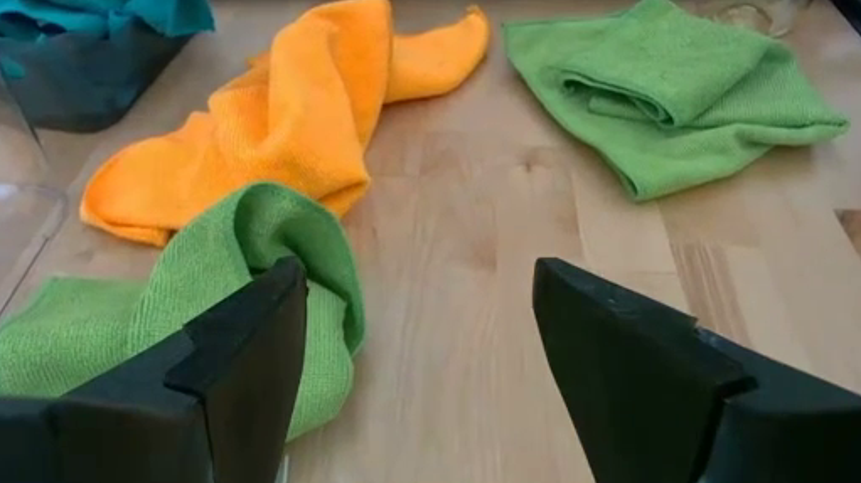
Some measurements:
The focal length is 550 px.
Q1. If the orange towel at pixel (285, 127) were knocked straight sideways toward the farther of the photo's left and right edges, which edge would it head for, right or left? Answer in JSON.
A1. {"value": "right"}

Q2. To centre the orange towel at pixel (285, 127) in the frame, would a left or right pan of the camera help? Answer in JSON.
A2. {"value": "left"}

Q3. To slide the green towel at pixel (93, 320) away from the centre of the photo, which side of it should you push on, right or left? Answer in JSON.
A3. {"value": "right"}

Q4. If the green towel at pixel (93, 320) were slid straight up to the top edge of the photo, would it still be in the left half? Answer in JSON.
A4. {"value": "yes"}

